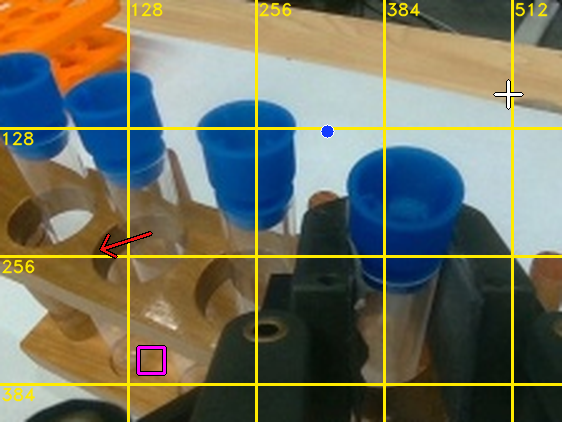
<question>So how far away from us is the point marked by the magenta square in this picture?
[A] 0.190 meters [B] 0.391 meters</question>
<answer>[A]</answer>
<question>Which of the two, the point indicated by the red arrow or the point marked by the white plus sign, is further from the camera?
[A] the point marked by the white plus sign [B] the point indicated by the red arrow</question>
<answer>[A]</answer>
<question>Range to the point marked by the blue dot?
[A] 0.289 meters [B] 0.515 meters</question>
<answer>[A]</answer>
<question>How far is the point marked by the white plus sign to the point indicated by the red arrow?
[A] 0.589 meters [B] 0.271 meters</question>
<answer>[B]</answer>
